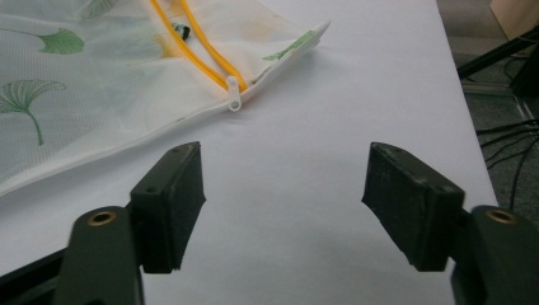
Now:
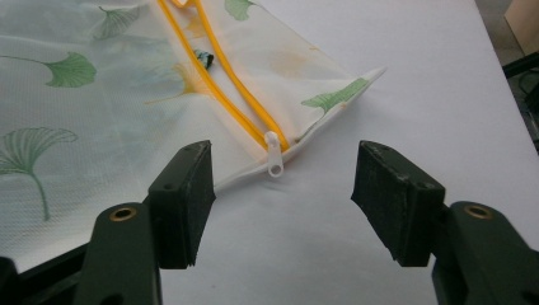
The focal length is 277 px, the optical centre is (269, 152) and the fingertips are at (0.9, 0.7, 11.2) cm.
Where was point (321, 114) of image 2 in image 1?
[275, 62]
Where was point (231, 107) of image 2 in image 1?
[202, 65]
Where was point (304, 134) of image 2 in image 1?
[260, 76]
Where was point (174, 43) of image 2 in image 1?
[154, 19]
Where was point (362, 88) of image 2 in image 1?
[310, 37]
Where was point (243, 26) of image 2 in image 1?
[216, 2]
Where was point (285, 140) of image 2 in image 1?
[244, 82]
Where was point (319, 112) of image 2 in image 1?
[275, 61]
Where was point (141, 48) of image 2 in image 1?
[125, 25]
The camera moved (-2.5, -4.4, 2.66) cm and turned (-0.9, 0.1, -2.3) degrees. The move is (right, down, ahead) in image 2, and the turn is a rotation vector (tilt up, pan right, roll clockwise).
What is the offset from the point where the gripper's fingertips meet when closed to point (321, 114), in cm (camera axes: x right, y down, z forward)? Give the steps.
Same point in image 1: (275, 62)
Lens distortion: small
With the camera's turn undone = (275, 62) rotated by (0.9, -0.1, 2.3) degrees = (278, 57)
Shift in y = 57 - 114 = -57 px
Pixels from centre = 57 - 152 = -95 px
Depth = (focal length × move down - pixels from centre × move ahead) / shift = (277 × (-4.4) - (-95) × 2.66) / (-57) = (-1218.8 - (-252.7)) / (-57) = -966.1 / (-57) = 16.9 cm
Right of the camera = (x - centre x) × depth / focal length = (321 - 269) × 16.9 / 277 = 3.2 cm
Down from the camera = (y - centre y) × depth / focal length = (114 - 152) × 16.9 / 277 = -2.3 cm
From the fingertips = (right, down, depth) - fingertips = (3.2, -2.3, 16.9) - (0.9, 0.7, 11.2) = (2.3, -3.0, 5.7) cm
Between the fingers? no
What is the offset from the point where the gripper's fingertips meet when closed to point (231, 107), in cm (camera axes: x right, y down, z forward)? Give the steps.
Same point in image 1: (202, 65)
Lens distortion: small
With the camera's turn undone = (202, 65) rotated by (0.9, -0.1, 2.3) degrees = (205, 58)
Shift in y = 58 - 107 = -49 px
Pixels from centre = 58 - 152 = -94 px
Depth = (focal length × move down - pixels from centre × move ahead) / shift = (277 × (-4.4) - (-94) × 2.66) / (-49) = (-1218.8 - (-250.04)) / (-49) = -968.76 / (-49) = 19.8 cm
Right of the camera = (x - centre x) × depth / focal length = (231 - 269) × 19.8 / 277 = -2.7 cm
Down from the camera = (y - centre y) × depth / focal length = (107 - 152) × 19.8 / 277 = -3.2 cm
From the fingertips = (right, down, depth) - fingertips = (-2.7, -3.2, 19.8) - (0.9, 0.7, 11.2) = (-3.6, -3.9, 8.6) cm
Between the fingers? no
